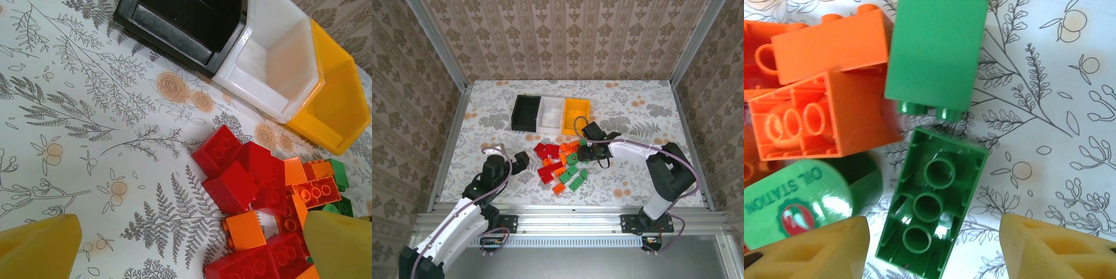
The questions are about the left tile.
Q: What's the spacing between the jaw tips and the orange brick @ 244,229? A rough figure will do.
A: 14 centimetres.
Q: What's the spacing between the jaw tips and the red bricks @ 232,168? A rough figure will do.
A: 13 centimetres.
